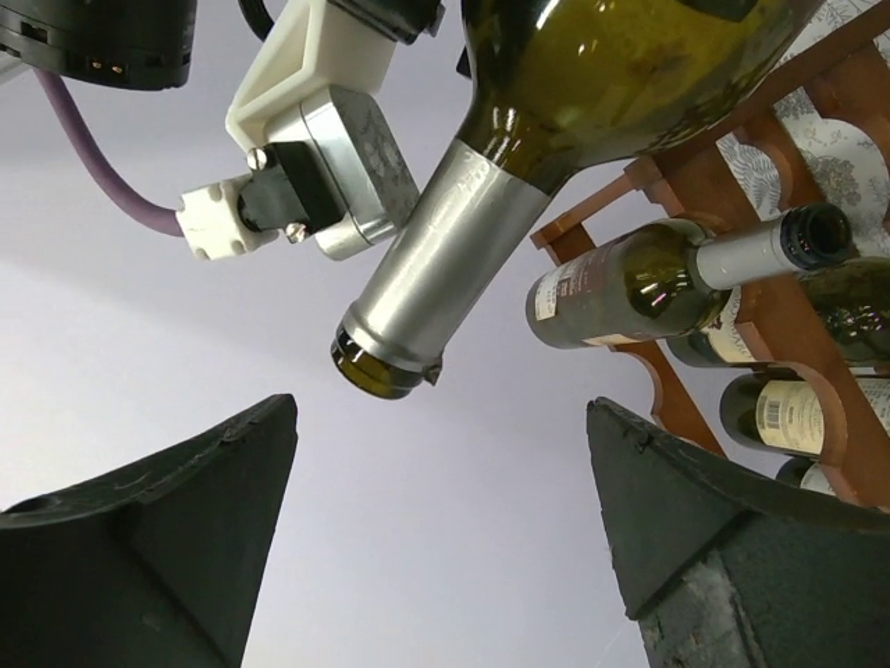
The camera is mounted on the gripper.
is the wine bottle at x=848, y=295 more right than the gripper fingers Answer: Yes
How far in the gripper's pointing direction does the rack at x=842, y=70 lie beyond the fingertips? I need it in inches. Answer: 8.7 inches
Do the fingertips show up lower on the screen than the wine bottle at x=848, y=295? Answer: Yes
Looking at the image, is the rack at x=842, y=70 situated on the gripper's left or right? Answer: Right
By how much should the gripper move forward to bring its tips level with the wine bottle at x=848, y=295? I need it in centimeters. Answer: 16.7 centimeters
